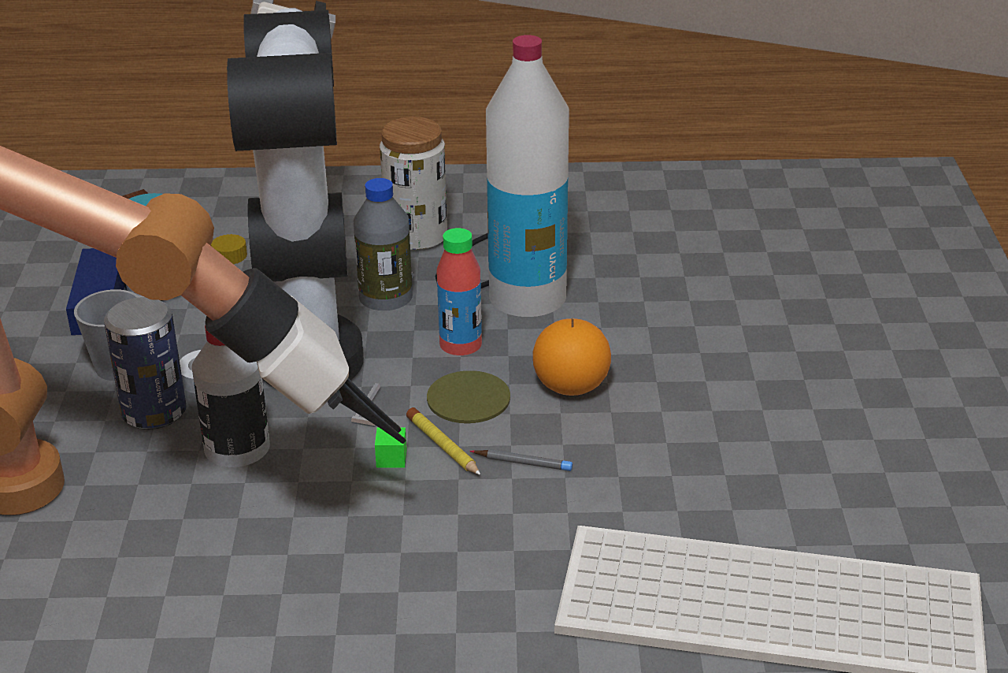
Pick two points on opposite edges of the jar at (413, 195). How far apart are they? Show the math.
True size ≈ 15.7 cm
Edge pixels: (411, 116), (415, 250)
Apparent size = √((415 − 411)² + (250 − 116)²) = 134 px
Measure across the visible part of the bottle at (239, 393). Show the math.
True size ≈ 6.4 cm
Edge pixels: (196, 399), (263, 390)
Apparent size = √((263 − 196)² + (399 − 390)²) = 68 px
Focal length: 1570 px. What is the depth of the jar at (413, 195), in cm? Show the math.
Distance = focal length × true size ÷ apparent size = 1570 × 15.7 ÷ 134 = 183.9 cm
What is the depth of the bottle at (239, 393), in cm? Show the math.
Distance = focal length × true size ÷ apparent size = 1570 × 6.4 ÷ 68 = 147.8 cm
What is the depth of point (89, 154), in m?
3.678
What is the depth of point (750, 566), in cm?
139.3
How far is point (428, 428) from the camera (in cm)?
156.7
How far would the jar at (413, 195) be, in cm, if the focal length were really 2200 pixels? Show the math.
Distance = focal length × true size ÷ apparent size = 2200 × 15.7 ÷ 134 = 257.8 cm
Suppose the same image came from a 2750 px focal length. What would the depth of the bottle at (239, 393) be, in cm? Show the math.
Distance = focal length × true size ÷ apparent size = 2750 × 6.4 ÷ 68 = 258.8 cm
